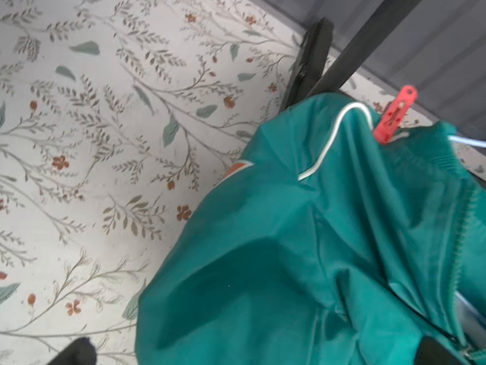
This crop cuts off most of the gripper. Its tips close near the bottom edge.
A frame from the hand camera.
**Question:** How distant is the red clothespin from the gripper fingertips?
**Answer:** 20.7 centimetres

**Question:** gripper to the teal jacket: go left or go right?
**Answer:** Right

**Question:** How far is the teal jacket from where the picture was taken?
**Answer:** 15.6 centimetres

